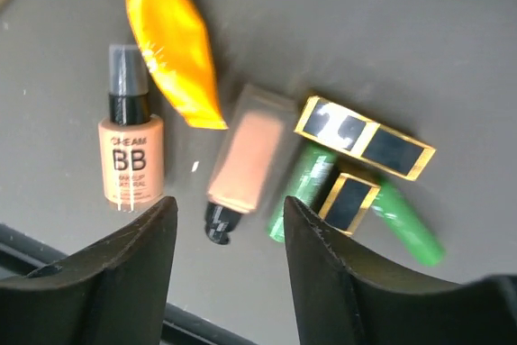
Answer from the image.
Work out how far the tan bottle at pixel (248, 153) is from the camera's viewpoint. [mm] Around 198 millimeters.
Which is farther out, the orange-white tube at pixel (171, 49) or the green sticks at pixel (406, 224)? The green sticks is more distant.
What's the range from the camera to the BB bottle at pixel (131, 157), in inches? 7.8 inches.
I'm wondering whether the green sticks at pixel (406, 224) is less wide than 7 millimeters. No
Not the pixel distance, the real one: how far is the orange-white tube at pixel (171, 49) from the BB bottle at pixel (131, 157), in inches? roughly 2.5 inches
